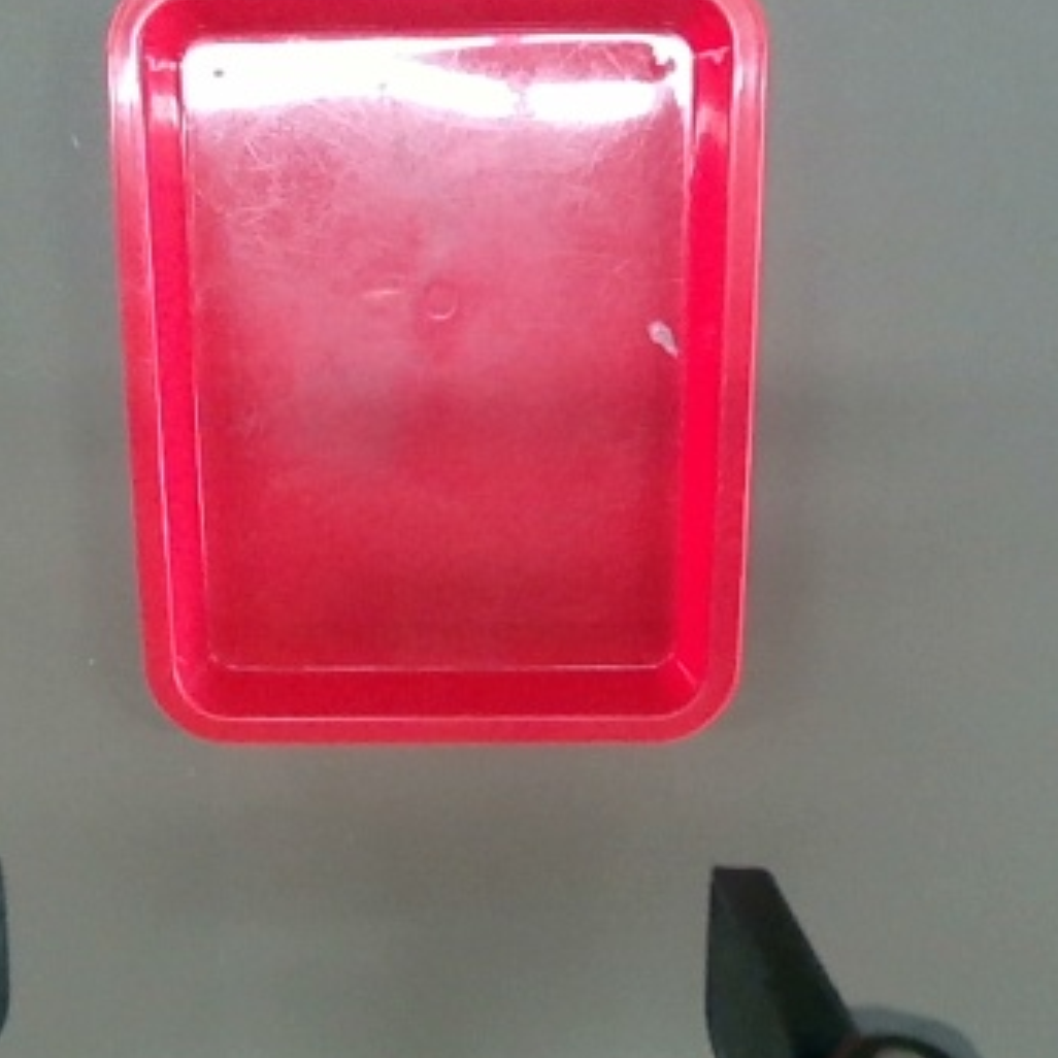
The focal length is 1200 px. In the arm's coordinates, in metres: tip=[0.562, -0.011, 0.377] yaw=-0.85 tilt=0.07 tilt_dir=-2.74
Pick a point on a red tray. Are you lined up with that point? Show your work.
Red tray: at (443, 360)
Spot straight below the gripper: (435, 441)
Error right in the picture: about 0.005 m
Error up in the picture: about 0.037 m
Picture right, in the arm's axes = (cos(yaw), sin(yaw)) = (cos(-0.85), sin(-0.85)) = (0.660, -0.751)
Picture up, in the arm's axes = (-sin(yaw), cos(yaw)) = (0.751, 0.660)
Move = error right * picture right + error up * picture up = 0.005 * (0.660, -0.751) + 0.037 * (0.751, 0.660) = (0.031, 0.021) m
Target = tip + move = (0.562, -0.011) + (0.031, 0.021) = (0.593, 0.010) m
Distance to move = sqrt(0.031^2 + 0.021^2) = 0.037 m
Lined up (within 0.02 m)? 0.037 >= 0.02, so no
